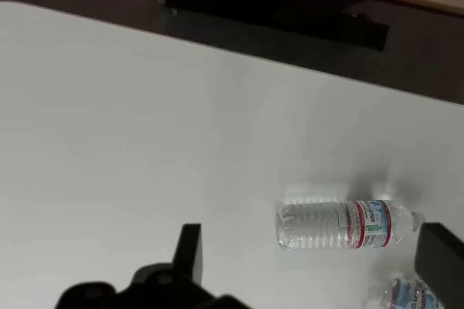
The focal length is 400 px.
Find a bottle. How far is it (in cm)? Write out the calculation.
Location: (354, 224)
Opposite edges: (276, 226), (422, 222)
Apparent size = sqrt((422 - 276)**2 + (226 - 222)**2) = 146 px
Actual size ~ 20.5 cm
Depth = focal length * actual size / apparent size = 400 * 20.5 / 146 = 56.2 cm
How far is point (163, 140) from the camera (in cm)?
52.5
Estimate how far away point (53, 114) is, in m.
0.51
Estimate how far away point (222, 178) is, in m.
0.54
